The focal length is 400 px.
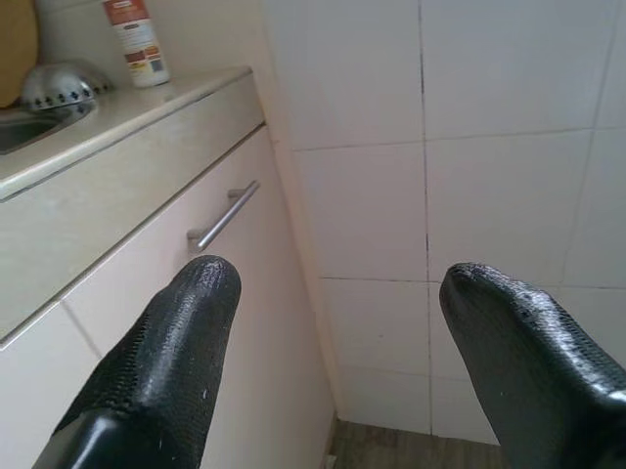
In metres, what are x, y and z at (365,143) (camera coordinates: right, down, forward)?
(0.068, -0.133, 0.565)

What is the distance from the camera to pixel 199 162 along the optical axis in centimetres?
43.4

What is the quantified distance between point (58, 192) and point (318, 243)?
18.10 inches

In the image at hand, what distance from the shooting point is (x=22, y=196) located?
0.253 metres

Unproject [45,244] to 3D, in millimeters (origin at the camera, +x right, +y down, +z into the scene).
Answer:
(-184, 5, 268)

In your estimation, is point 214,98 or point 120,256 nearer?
point 120,256

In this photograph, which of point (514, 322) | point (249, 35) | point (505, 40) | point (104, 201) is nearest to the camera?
point (514, 322)

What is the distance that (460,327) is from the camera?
0.092m

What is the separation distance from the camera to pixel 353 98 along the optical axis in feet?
1.757

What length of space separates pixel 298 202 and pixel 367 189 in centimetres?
11.9

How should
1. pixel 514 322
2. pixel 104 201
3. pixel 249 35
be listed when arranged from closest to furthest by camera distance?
pixel 514 322
pixel 104 201
pixel 249 35

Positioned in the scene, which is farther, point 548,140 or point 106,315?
point 548,140

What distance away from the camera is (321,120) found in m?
0.566

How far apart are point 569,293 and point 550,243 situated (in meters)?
0.098

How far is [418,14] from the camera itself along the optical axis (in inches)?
18.18

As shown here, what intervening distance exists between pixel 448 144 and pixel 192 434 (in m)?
0.532

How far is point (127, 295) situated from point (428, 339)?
1.908ft

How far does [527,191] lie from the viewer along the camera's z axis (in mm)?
539

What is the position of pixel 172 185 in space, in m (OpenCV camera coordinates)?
(-0.143, -0.051, 0.392)

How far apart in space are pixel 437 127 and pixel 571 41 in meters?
0.167

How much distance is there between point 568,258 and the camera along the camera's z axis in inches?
22.64

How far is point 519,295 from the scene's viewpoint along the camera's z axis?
2.94 inches
